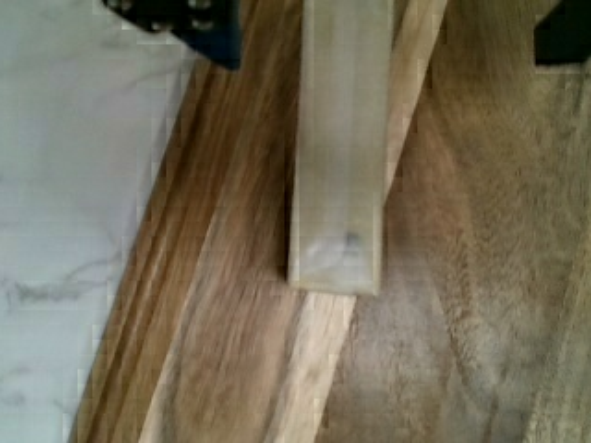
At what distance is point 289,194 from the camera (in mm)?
225

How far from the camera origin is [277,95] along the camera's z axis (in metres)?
0.229

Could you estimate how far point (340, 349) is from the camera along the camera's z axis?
8.69 inches

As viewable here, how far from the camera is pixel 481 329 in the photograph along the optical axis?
0.220 m

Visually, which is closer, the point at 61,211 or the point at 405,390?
the point at 405,390

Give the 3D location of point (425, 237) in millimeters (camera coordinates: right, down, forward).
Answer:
(50, 6, 223)

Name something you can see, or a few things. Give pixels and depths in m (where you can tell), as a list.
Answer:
- butter (338,157)
- dark brown wooden board (462,277): 0.221 m

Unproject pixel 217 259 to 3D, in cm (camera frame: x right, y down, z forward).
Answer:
(-3.1, 1.5, 22.5)

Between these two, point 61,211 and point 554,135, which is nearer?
point 554,135

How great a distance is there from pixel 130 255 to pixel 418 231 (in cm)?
11.5

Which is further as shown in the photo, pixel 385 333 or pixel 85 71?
pixel 85 71

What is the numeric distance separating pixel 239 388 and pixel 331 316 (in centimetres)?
4.5

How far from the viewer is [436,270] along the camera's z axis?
22.2 centimetres

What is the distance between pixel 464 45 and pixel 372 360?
0.129m

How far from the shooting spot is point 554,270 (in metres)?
0.221

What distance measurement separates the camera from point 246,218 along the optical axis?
8.89 inches

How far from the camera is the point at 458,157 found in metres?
0.225

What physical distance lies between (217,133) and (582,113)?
142 mm
